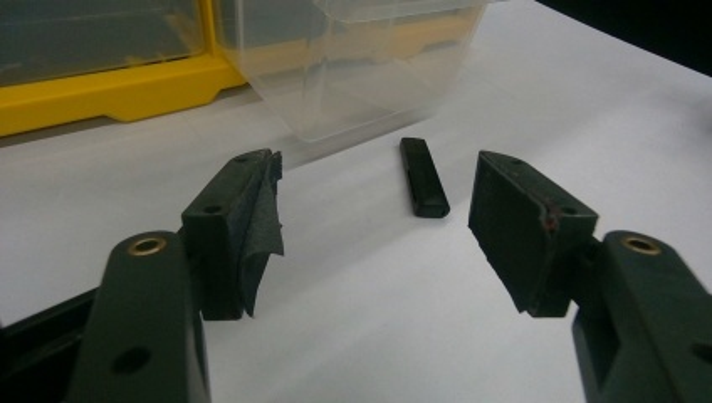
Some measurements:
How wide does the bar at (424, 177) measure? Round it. 2 centimeters
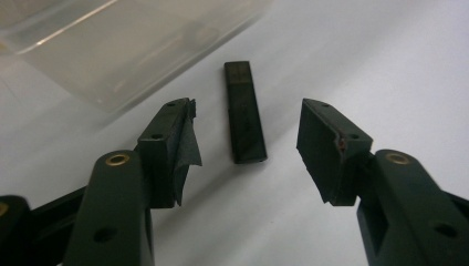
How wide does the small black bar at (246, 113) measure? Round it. 2 centimeters
